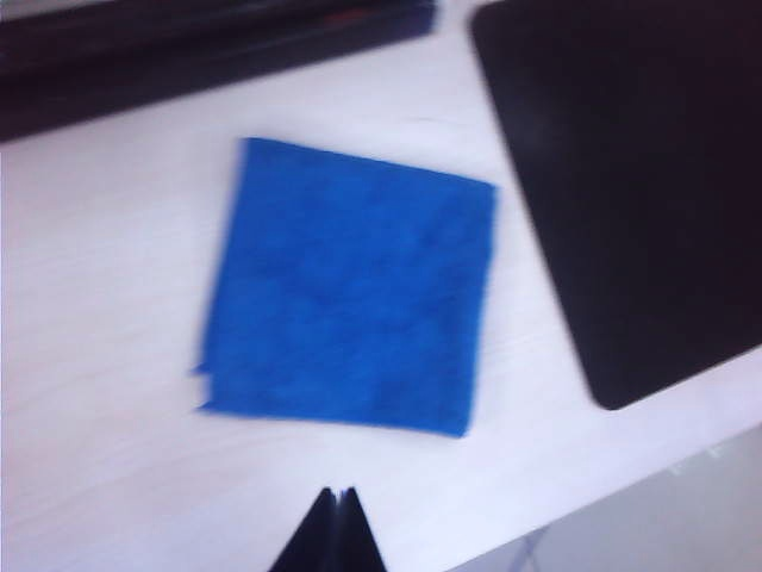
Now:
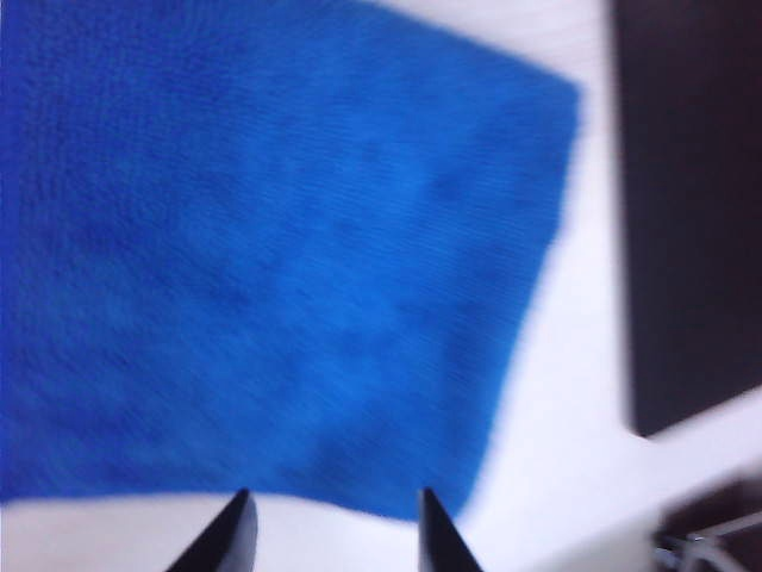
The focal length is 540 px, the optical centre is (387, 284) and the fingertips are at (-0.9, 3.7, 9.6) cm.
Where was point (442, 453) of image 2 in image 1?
[447, 390]
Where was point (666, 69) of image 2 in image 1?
[547, 172]
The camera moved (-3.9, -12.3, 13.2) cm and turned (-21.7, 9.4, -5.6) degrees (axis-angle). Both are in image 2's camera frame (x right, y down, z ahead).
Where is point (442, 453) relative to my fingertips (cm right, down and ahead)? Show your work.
Same point in image 1: (447, 390)
Lens distortion: small
Corrected for the turn = (447, 390) rotated by (21.7, -9.4, 5.6) degrees = (357, 184)
Disparity in y = 184 − 453 = -269 px
Pixels from centre = 184 − 284 = -100 px
Depth = (focal length × move down − pixels from centre × move ahead) ÷ disparity = (540 × (-12.3) − (-100) × 13.2) ÷ (-269) = (-6642 − (-1320)) ÷ (-269) = -5322 ÷ (-269) = 19.8 cm
Right of the camera = (x − centre x) × depth ÷ focal length = (442 − 387) × 19.8 ÷ 540 = 2.0 cm
Down from the camera = (y − centre y) × depth ÷ focal length = (453 − 284) × 19.8 ÷ 540 = 6.2 cm
Offset = (right, down, depth) − fingertips = (2.0, 6.2, 19.8) − (-0.9, 3.7, 9.6) = (2.9, 2.5, 10.2) cm
Would the fingertips close on that exact spot? no
